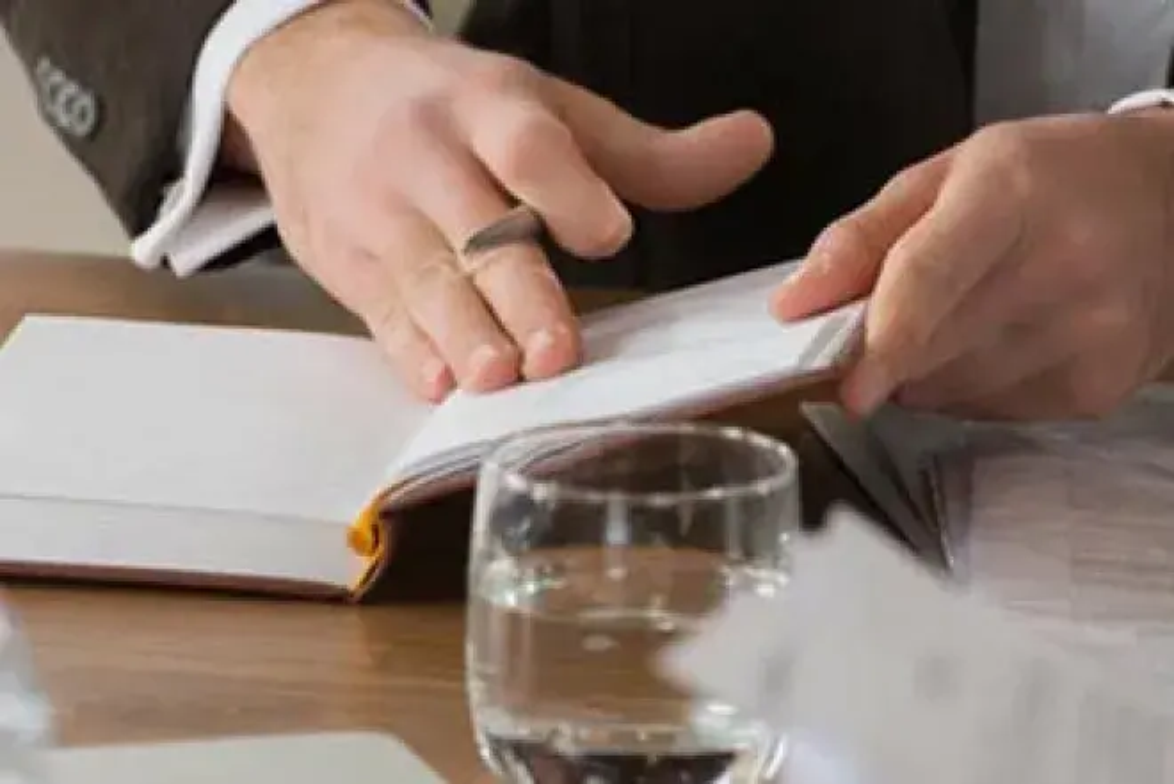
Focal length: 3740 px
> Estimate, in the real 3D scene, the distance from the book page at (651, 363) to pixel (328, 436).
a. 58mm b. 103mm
b.
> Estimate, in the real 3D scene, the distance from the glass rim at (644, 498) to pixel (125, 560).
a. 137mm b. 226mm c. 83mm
b.
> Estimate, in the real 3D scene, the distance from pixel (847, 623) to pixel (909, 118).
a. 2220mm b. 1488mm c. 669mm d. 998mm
c.
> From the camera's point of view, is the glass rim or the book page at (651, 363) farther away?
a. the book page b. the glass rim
a.
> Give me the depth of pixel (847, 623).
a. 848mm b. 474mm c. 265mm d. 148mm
a.
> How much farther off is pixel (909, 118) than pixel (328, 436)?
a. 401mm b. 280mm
a.
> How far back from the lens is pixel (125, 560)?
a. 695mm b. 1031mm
b.
